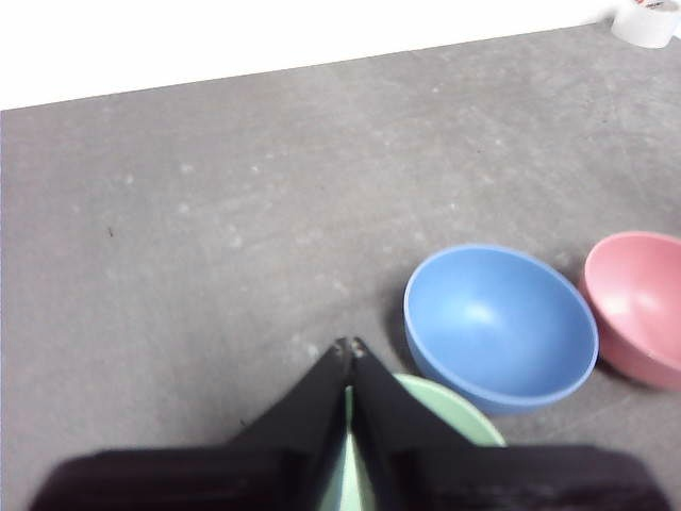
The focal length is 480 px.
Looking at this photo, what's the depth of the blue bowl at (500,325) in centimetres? About 44.5 cm
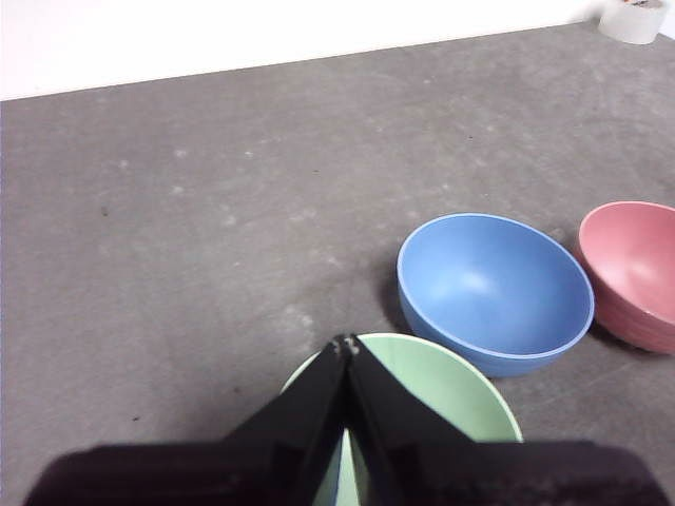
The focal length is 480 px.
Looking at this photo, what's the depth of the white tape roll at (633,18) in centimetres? About 94.1 cm
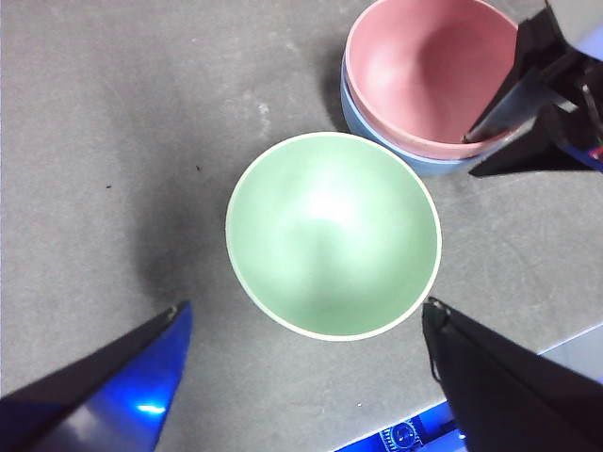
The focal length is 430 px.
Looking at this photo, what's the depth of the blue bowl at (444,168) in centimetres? About 33.7 cm
